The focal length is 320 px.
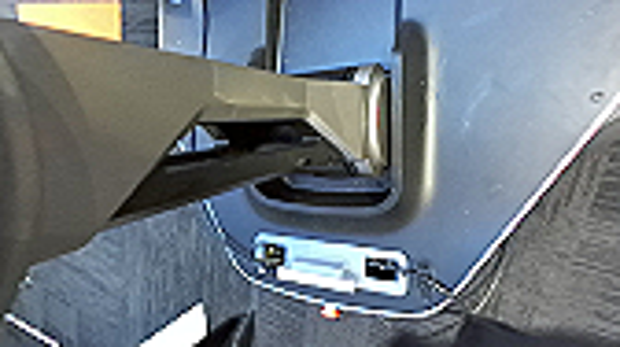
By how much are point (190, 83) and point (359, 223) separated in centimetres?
31.9

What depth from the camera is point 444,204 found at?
0.377 m

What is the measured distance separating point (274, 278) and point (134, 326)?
1.175 meters

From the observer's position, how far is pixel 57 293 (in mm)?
1609

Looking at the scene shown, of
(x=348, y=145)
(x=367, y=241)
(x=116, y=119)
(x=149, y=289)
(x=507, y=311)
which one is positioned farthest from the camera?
(x=149, y=289)

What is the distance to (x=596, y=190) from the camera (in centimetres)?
55.7

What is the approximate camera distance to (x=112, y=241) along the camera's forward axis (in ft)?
4.293

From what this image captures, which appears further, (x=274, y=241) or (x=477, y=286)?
(x=477, y=286)

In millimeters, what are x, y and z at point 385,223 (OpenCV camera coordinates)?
(107, 60, 410)

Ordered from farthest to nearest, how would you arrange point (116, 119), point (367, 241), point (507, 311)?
point (507, 311)
point (367, 241)
point (116, 119)

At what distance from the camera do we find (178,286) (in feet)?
3.818

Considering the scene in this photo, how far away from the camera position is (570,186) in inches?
22.54

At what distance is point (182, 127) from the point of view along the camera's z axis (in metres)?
0.149

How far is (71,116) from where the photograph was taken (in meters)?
0.108

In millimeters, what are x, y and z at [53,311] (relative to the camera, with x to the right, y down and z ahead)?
(-1292, 708, 1671)

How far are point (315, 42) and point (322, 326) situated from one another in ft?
2.429

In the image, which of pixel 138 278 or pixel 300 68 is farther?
pixel 138 278

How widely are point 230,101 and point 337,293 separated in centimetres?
34.4

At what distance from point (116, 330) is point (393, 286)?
145.6 centimetres

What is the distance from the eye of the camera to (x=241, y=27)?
50.0cm

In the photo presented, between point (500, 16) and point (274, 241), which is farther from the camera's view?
point (274, 241)

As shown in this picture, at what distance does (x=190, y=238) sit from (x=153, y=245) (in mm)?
204

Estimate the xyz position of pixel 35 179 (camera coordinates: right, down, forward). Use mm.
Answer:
(-68, 1, 82)
